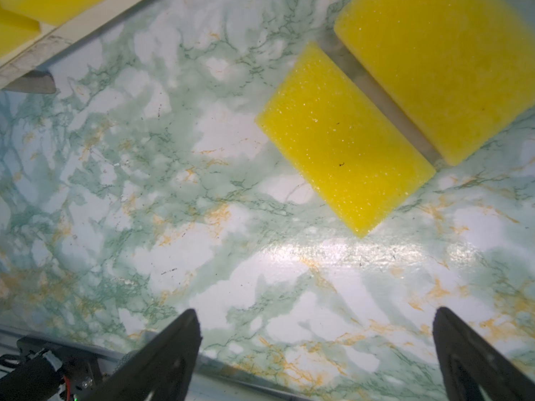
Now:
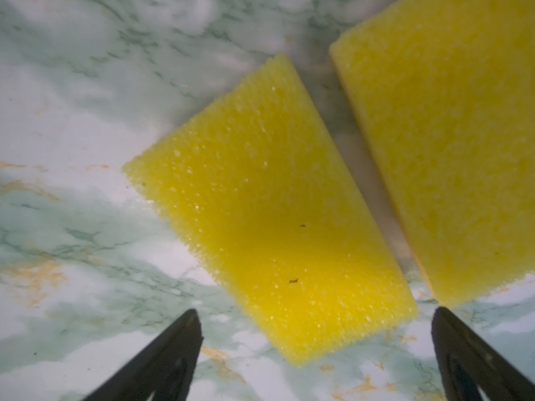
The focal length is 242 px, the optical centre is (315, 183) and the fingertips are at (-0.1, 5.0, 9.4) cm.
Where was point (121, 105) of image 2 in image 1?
[251, 104]
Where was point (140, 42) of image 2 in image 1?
[257, 71]
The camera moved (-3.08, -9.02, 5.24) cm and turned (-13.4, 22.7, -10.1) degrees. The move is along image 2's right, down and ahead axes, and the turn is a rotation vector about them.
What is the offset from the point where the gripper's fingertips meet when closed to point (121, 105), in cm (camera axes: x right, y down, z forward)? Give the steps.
Same point in image 1: (251, 104)
Lens distortion: small
Corrected for the turn = (251, 104) rotated by (13.4, -22.7, 10.1) degrees = (139, -18)
Shift in y = -18 - 105 = -123 px
Pixels from centre = -18 - 183 = -201 px
Depth = (focal length × move down - pixels from centre × move ahead) / shift = (242 × (-9.02) - (-201) × 5.24) / (-123) = (-2182.84 - (-1053.24)) / (-123) = -1129.6 / (-123) = 9.2 cm
Right of the camera ≈ -7.4 cm
Down from the camera ≈ -2.8 cm
Offset = (right, down, depth) - fingertips = (-7.4, -2.8, 9.2) - (-0.1, 5.0, 9.4) = (-7.3, -7.8, -0.2) cm
Between the fingers? no
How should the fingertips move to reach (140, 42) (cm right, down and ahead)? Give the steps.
Same point in image 1: (257, 71)
Lens distortion: small, but non-square pixels can throw off triangulation
Depth by eye ≈ 8.9 cm
Right of the camera ≈ -6.5 cm
Down from the camera ≈ -4.9 cm
Offset = (right, down, depth) - fingertips = (-6.5, -4.9, 8.9) - (-0.1, 5.0, 9.4) = (-6.4, -9.9, -0.5) cm
Between the fingers? no
